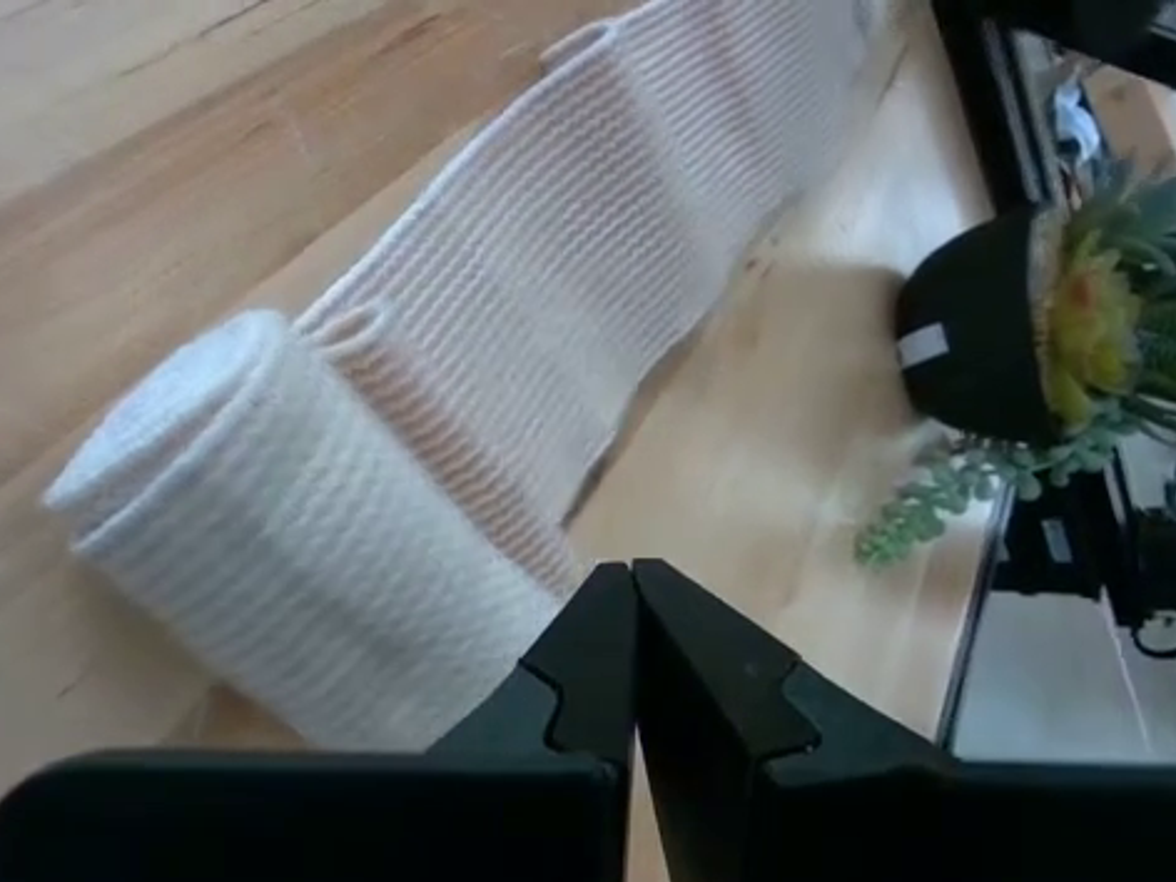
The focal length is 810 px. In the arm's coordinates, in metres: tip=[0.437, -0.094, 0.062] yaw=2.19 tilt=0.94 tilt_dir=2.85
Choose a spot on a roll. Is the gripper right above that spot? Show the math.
Roll: at (307, 561)
Going straight down, the gripper lands at: (442, 597)
Error right in the image ≈ -0.026 m
Error up in the image ≈ 0.005 m
Image right, in the arm's axes = (cos(yaw), sin(yaw)) = (cos(2.19), sin(2.19)) = (-0.580, 0.814)
Image up, in the arm's axes = (-sin(yaw), cos(yaw)) = (-0.814, -0.580)
Move = error right * image right + error up * image up = -0.026 * (-0.580, 0.814) + 0.005 * (-0.814, -0.580) = (0.011, -0.024) m
Target = tip + move = (0.437, -0.094) + (0.011, -0.024) = (0.448, -0.118) m
Distance to move = sqrt(0.011^2 + (-0.024)^2) = 0.026 m
Lined up (within 0.02 m)? 0.026 >= 0.02, so no
